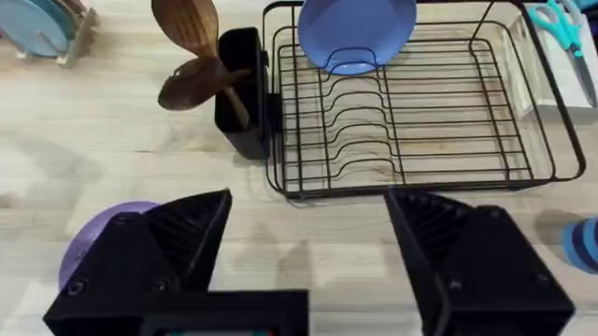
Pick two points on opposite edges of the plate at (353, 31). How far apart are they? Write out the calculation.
True size ≈ 17.0 cm
Opposite edges: (299, 37), (408, 37)
Apparent size = 408 - 299 = 109 px
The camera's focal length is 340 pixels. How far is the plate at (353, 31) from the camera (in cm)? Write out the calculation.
Distance from the camera = focal length · true size / apparent size = 340 · 17.0 / 109 = 53.0 cm
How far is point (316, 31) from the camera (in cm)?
51.8
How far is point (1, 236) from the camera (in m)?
0.470
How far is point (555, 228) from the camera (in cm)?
48.1
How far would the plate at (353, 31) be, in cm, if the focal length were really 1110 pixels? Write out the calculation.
Distance from the camera = focal length · true size / apparent size = 1110 · 17.0 / 109 = 173.1 cm
